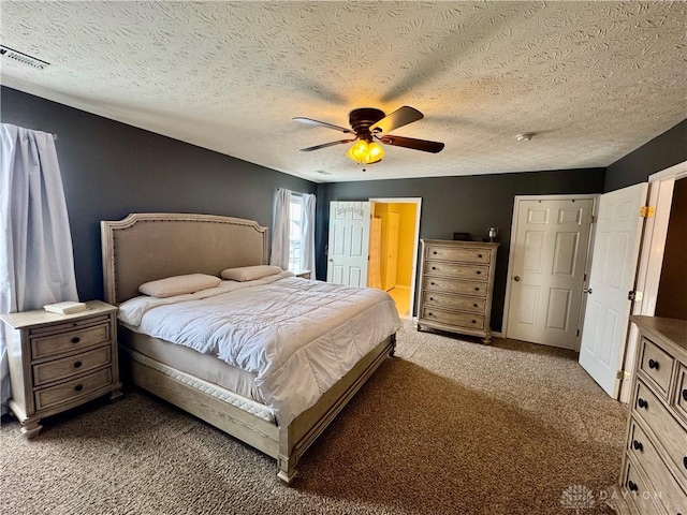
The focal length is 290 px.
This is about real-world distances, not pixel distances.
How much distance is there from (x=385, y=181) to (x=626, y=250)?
3.22 m

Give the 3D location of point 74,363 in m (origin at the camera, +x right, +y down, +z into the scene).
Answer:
(-1.96, 0.77, 2.09)

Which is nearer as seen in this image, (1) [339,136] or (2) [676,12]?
(2) [676,12]

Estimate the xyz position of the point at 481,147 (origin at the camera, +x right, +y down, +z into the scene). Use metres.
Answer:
(1.43, -1.14, 2.96)

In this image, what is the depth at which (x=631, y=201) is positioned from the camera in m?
2.56

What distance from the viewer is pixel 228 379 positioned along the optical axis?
1.84 metres

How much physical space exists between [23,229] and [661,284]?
5.24m

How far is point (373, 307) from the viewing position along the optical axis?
9.05 ft

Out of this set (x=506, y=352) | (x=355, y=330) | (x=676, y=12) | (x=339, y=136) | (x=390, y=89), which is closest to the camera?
(x=676, y=12)

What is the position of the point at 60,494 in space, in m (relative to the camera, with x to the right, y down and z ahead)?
(-1.52, 1.27, 1.54)

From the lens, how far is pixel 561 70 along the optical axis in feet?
5.10

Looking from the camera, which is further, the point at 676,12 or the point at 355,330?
the point at 355,330

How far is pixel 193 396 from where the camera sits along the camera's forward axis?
80.7 inches

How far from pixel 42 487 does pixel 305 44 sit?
9.02 feet

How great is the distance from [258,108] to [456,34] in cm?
151

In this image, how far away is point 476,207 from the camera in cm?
429

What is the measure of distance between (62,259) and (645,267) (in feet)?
15.7

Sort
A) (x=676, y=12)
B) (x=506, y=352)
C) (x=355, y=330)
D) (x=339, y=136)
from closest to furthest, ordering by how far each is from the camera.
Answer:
(x=676, y=12) → (x=355, y=330) → (x=339, y=136) → (x=506, y=352)

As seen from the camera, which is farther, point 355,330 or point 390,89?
point 355,330

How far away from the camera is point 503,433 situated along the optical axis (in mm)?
2123

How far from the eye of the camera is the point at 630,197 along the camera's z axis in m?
2.58

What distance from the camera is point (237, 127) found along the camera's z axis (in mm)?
2684

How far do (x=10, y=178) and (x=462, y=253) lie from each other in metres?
4.48
